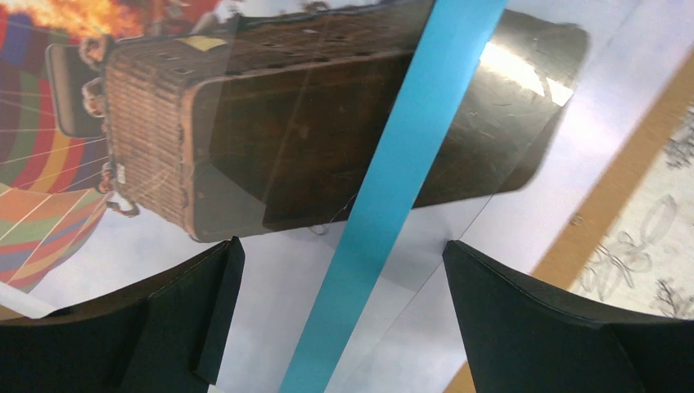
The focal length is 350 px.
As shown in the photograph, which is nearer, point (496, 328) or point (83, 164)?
point (496, 328)

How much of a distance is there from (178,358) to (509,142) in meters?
0.133

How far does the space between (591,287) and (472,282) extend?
76 millimetres

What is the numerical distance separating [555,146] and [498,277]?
68 mm

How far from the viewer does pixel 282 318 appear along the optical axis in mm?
184

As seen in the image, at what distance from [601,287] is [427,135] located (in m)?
0.105

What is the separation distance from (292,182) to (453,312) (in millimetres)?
96

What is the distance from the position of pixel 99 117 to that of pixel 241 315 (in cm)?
12.2

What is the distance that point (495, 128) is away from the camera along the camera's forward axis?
0.136 meters

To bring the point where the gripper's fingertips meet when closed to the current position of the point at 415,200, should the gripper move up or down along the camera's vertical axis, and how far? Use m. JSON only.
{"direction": "up", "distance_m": 0.019}

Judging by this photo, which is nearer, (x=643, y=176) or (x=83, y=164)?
(x=643, y=176)

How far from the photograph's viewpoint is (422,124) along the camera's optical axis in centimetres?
12.8

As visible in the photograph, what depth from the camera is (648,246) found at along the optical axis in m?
0.143

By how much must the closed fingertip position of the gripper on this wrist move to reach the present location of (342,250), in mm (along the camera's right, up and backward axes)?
(0, -2, 2)

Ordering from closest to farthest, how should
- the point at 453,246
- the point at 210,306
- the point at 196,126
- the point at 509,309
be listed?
1. the point at 509,309
2. the point at 210,306
3. the point at 453,246
4. the point at 196,126

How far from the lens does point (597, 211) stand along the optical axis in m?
0.140

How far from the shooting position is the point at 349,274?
0.495 feet

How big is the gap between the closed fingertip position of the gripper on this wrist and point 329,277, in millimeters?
16

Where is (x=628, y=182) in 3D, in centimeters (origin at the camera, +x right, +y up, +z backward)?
(10.8, 0.7, -13.5)

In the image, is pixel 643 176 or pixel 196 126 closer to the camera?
pixel 643 176

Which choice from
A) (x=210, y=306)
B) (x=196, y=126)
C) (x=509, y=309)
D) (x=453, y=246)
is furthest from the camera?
(x=196, y=126)

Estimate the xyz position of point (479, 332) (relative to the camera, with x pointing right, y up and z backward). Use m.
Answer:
(0.041, -0.041, -0.110)

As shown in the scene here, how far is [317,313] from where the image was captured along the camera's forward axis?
0.526ft

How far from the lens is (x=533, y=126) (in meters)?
0.134

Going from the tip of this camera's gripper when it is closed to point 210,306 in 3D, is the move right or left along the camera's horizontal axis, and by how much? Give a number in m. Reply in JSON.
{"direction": "left", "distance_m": 0.043}

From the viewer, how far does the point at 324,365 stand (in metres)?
0.171

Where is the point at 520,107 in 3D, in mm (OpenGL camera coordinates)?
(65, 35, -132)
